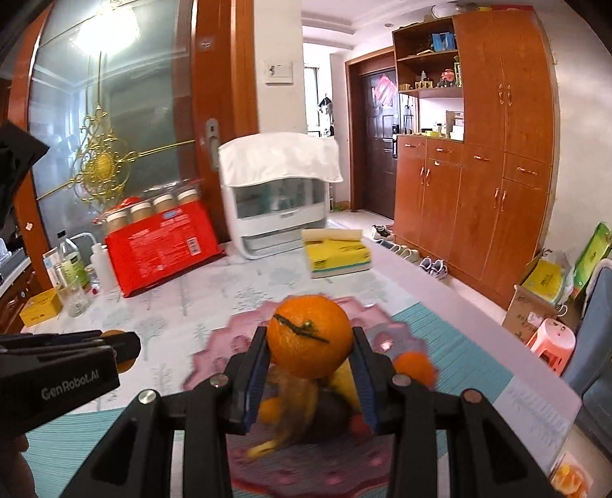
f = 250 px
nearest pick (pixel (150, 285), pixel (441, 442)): pixel (441, 442)
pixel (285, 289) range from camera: 0.497 m
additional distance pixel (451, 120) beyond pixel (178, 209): 0.957 m
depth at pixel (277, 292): 0.485 m
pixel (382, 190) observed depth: 3.045 m
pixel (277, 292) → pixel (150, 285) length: 0.327 m
